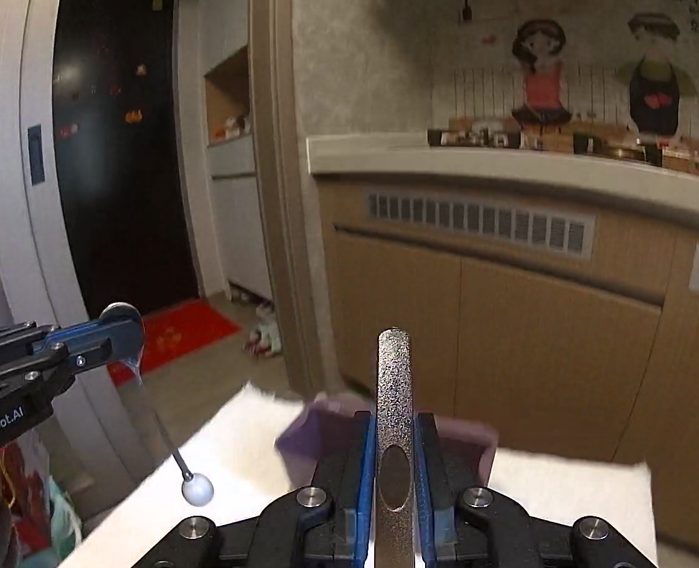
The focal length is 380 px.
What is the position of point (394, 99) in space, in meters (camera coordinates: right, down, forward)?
(0.149, -0.674, 1.276)

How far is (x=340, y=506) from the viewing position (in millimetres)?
72

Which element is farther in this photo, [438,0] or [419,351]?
[438,0]

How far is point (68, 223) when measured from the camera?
72.12 inches

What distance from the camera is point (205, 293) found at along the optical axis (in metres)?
2.452

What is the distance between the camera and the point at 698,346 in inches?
17.78

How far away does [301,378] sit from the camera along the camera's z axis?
134.1cm

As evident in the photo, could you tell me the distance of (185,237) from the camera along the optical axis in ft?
7.680

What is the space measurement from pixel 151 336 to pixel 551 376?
2066mm

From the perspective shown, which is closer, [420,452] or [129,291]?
[420,452]

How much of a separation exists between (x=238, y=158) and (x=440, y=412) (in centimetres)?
156.1

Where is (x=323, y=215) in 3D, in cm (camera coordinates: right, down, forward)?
(-8.3, -21.2, 117.8)

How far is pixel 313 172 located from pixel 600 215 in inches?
31.73

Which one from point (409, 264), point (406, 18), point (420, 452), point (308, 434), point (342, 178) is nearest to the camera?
point (420, 452)

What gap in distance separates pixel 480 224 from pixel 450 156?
157 mm

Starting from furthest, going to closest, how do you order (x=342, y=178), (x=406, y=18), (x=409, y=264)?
(x=406, y=18)
(x=342, y=178)
(x=409, y=264)

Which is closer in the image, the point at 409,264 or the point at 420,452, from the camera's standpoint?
the point at 420,452

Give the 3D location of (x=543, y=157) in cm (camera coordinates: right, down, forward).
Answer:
(33.5, -23.4, 59.3)

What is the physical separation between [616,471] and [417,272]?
676mm

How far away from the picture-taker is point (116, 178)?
6.461 ft

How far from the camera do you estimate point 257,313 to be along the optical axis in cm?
213.1

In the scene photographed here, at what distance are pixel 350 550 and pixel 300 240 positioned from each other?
3.687 feet

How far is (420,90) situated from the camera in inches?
52.96
